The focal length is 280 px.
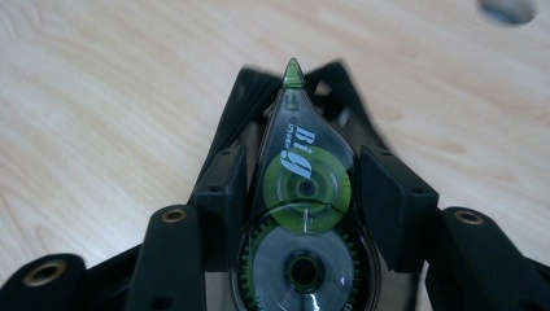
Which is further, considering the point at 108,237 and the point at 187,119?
the point at 187,119

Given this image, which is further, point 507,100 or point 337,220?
point 507,100

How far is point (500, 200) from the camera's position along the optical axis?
0.190 meters

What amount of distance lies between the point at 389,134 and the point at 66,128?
254 mm

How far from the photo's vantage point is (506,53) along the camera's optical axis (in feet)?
0.791

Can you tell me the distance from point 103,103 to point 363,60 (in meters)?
0.224

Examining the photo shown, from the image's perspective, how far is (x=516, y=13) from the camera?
26.7 centimetres

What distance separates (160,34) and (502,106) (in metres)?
0.300

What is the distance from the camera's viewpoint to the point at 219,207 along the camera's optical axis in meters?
0.071

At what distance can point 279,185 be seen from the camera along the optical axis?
0.082 meters

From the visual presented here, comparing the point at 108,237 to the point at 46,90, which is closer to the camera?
the point at 108,237

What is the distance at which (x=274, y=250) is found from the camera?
76 millimetres

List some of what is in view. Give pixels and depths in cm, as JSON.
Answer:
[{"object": "correction tape dispenser", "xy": [301, 214], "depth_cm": 7.8}]

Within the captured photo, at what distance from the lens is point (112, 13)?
0.910ft

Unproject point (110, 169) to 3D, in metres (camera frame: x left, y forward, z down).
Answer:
(0.122, 0.209, 0.010)

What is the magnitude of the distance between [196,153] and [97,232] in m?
0.085

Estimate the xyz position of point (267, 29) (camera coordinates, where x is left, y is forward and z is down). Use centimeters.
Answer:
(0.6, 26.2, -11.7)

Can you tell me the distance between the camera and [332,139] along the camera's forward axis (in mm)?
91
